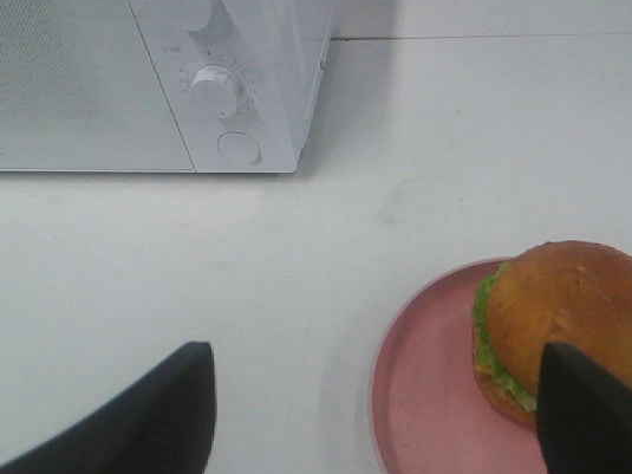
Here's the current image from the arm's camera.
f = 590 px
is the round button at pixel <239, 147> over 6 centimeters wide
No
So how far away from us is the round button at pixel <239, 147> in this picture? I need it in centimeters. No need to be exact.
50 centimeters
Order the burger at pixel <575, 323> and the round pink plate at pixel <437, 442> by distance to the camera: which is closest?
The burger
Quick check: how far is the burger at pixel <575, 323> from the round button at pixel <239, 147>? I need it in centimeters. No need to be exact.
32 centimeters
